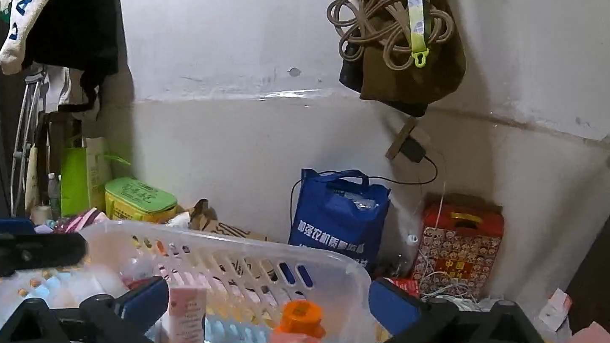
Operator: Which object lies further away from the lens, the brown bag seen at <400, 36> or the pink carton seen at <186, 320>?
Robot: the brown bag
Operator: Which object lies further away from the lens, the green tin seen at <140, 197> or the red box seen at <462, 244>?
Robot: the green tin
Operator: Which object lies further away from the lens, the blue bag seen at <337, 214> or the orange-capped bottle seen at <301, 316>?
Robot: the blue bag
Operator: Does the orange-capped bottle seen at <301, 316> have a width larger than 0.05 m? True or false?
Robot: false
